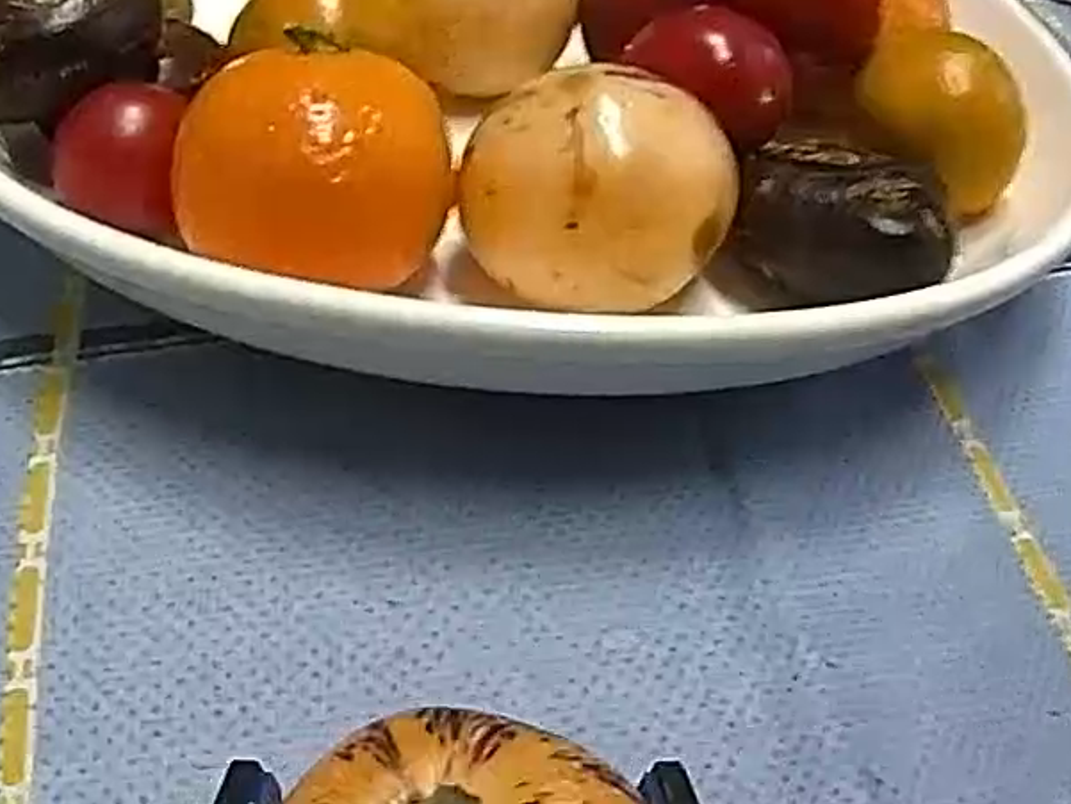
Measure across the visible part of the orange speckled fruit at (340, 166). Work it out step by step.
Real span ~ 4.4 cm
Endpoints: (176, 138), (454, 186)
Span in the image = sqrt((454 - 176)**2 + (186 - 138)**2) = 282 px
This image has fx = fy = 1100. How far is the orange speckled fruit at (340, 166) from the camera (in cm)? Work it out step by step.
Distance = focal length * real span / span in the image = 1100 * 4.4 / 282 = 17.2 cm
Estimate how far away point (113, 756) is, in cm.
13.7
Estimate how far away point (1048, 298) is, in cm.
21.1
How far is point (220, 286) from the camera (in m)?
0.140
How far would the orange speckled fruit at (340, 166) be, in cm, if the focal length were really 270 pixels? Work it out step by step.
Distance = focal length * real span / span in the image = 270 * 4.4 / 282 = 4.2 cm
